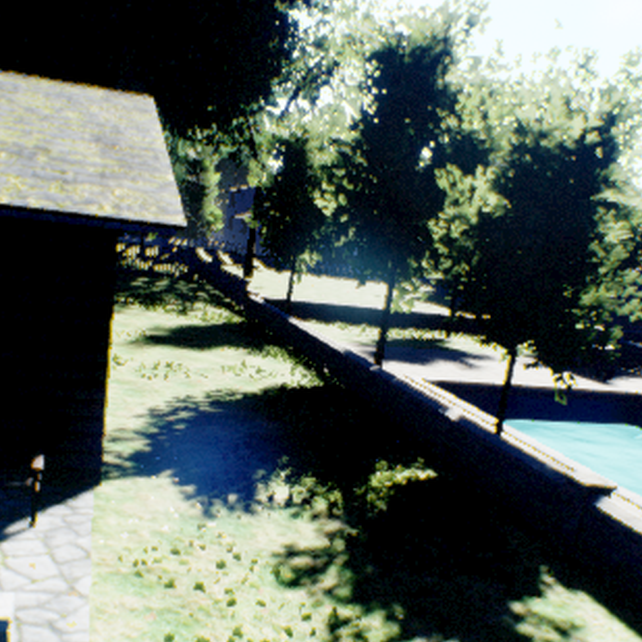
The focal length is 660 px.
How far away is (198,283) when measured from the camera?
124 feet

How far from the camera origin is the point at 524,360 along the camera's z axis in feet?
80.6

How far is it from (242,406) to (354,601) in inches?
278

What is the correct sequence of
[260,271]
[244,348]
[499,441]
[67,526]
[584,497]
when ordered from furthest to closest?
1. [260,271]
2. [244,348]
3. [499,441]
4. [584,497]
5. [67,526]

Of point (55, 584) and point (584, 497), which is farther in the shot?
point (584, 497)

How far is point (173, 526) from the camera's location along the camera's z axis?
7625mm

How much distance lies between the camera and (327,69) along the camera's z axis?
4209cm

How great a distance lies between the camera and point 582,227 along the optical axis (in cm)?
1104

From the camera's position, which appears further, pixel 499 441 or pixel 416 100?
pixel 416 100

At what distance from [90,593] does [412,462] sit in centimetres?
635

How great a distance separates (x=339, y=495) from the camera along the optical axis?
359 inches

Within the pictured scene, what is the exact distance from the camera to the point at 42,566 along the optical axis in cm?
637

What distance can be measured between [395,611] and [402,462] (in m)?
4.64

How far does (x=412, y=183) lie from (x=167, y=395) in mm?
7331

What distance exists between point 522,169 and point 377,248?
5488 mm

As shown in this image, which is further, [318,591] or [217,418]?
[217,418]

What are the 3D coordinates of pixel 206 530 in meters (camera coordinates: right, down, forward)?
(-1.36, 2.49, 7.64)

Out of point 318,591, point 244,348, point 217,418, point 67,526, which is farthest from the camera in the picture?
point 244,348

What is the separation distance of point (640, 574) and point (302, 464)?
15.5 ft

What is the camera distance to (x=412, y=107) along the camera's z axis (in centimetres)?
1576

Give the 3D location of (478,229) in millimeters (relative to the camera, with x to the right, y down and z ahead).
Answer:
(2542, -1454, 11094)

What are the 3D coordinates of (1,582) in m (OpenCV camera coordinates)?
(-3.03, 2.48, 5.98)

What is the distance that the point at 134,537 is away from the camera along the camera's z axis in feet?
23.7
